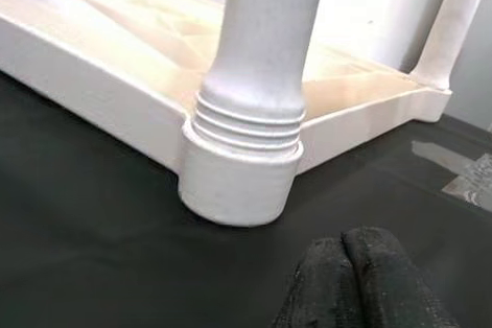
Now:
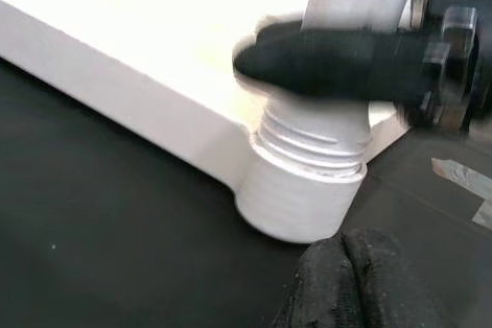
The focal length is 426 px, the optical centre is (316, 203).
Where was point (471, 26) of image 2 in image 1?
moved
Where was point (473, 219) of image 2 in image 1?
[442, 190]
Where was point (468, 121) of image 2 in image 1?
moved
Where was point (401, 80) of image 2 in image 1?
moved
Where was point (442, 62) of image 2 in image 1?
moved
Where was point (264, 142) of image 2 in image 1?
moved
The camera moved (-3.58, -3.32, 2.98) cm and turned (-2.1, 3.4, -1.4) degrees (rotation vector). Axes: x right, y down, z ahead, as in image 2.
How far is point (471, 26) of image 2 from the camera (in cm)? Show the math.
Match in image 1: it moved, so can't triangulate
Depth by eye ~ 14.2 cm
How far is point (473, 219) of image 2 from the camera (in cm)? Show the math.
Match in image 1: (442, 190)
Lens distortion: small
With the camera's turn undone = (442, 190) rotated by (2.1, -3.4, 1.4) degrees = (416, 177)
Parallax in x = 416 - 473 = -57 px
Pixels from centre = 416 - 316 = 100 px
Depth = (focal length * move right - pixels from centre * move ahead) / parallax = (426 * (-3.58) - 100 * 2.98) / (-57) = (-1525.08 - 298) / (-57) = -1823.08 / (-57) = 32.0 cm
